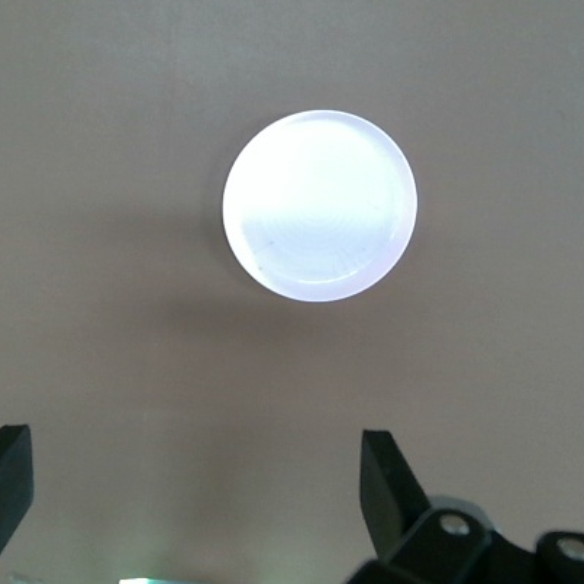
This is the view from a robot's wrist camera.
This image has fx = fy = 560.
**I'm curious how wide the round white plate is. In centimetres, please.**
18.4

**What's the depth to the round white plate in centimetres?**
54.2

